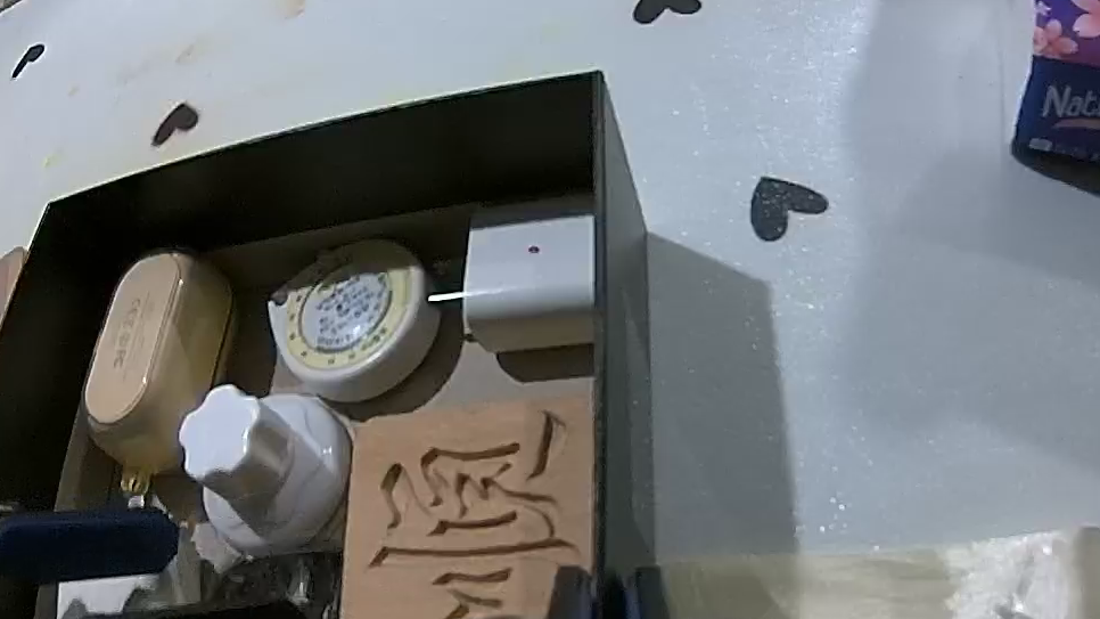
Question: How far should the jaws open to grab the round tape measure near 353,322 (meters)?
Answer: approx. 0.052 m

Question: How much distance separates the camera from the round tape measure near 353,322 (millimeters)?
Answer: approx. 250 mm

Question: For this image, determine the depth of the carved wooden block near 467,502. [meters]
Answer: approx. 0.216 m

